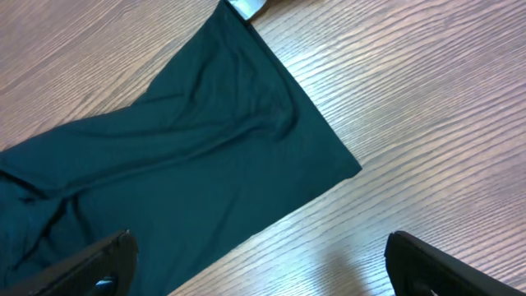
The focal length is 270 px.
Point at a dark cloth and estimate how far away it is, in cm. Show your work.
Position in the image: (185, 168)
Edges: (103, 115), (207, 266)
Span in the image = sqrt((207 - 103)^2 + (266 - 115)^2) = 183 px
Actual span: about 28.8 cm
Depth = focal length * actual span / span in the image = 270 * 28.8 / 183 = 42.5 cm
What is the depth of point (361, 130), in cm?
35.8
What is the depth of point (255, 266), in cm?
38.6
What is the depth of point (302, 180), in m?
0.372
